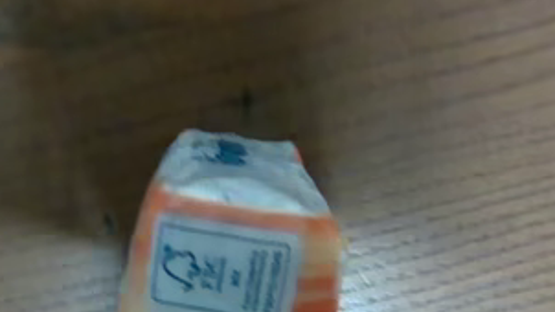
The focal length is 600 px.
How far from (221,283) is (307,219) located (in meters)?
0.013

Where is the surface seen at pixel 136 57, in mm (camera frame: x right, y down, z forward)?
(-27, -19, 116)

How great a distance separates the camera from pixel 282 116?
0.122m

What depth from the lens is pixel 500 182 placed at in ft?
0.428

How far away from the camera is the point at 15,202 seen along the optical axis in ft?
0.388

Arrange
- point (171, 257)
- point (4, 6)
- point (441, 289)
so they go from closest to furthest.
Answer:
point (171, 257), point (4, 6), point (441, 289)

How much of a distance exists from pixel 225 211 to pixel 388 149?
6.2cm

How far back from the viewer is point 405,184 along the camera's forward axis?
5.03 inches

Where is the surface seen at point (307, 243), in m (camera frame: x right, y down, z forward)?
(0.004, 0.011, 0.073)

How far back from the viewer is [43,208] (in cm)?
11.9

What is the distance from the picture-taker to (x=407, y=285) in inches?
5.20

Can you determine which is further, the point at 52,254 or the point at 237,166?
the point at 52,254

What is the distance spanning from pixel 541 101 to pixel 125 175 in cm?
8.7

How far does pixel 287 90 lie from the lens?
121mm

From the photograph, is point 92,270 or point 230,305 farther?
point 92,270

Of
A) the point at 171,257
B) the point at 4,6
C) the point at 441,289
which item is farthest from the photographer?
the point at 441,289

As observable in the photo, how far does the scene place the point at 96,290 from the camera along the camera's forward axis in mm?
124

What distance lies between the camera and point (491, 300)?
0.444ft

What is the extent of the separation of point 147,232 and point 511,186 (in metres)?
0.088

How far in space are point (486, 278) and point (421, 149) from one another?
3.4cm

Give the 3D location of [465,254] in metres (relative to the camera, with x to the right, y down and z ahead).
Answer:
(0.041, 0.022, 0.133)

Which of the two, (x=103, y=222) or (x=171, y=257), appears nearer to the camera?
(x=171, y=257)
